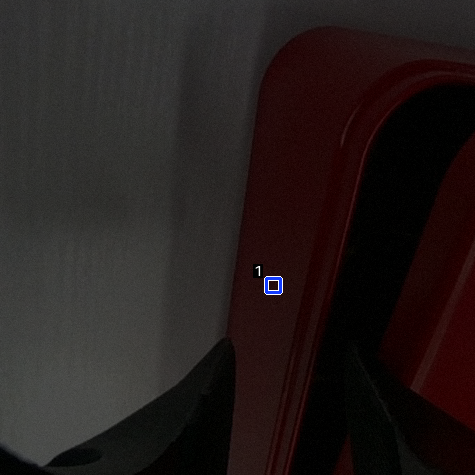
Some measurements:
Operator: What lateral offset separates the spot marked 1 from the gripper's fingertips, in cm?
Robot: Left by 0.4 centimetres.
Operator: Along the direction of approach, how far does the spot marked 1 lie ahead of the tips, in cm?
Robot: 2.2 centimetres.
